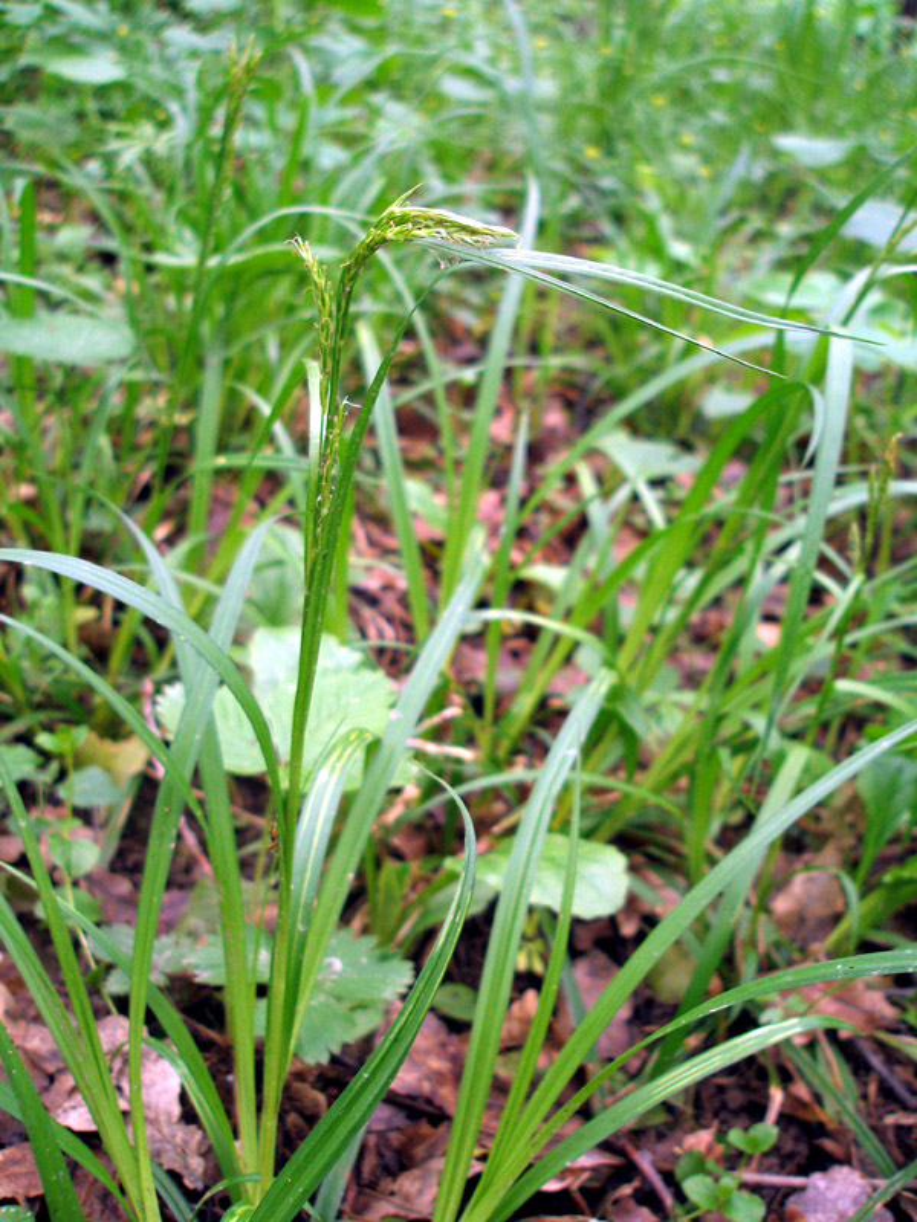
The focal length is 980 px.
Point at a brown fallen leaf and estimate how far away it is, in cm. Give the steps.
Pixel: (156, 1105)
Opposite edges: (63, 1071), (205, 1160)
Apparent size = √((205 − 63)² + (1160 − 1071)²) = 168 px
Physical size ≈ 6.1 cm
Distance = focal length × physical size / apparent size = 980 × 6.1 / 168 = 35.6 cm
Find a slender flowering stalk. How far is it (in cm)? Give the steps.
Pixel: (327, 544)
Opposite edges: (266, 1186), (396, 200)
Apparent size = √((396 − 266)² + (1186 − 200)²) = 995 px
Physical size ≈ 24.6 cm
Distance = focal length × physical size / apparent size = 980 × 24.6 / 995 = 24.2 cm
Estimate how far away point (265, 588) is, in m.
0.52
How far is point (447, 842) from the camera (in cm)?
47.2
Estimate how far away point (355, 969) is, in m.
0.37
